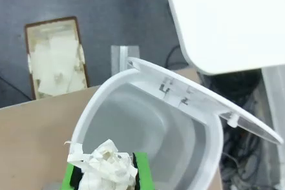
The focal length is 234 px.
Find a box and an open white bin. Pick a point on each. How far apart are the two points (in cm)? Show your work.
Box: pixel (56, 57), depth ≈ 104.3 cm
Open white bin: pixel (165, 128), depth ≈ 26.6 cm
Gap across the image ≈ 40.1 cm
Depth gap = 104.3 − 26.6 = 77.7 cm
Straight-line distance = √(gap across the image² + depth gap²) = √(40.1² + 77.7²) = 87.4 cm
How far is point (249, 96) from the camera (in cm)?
130.9
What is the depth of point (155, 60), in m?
1.302
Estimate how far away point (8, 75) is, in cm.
116.2
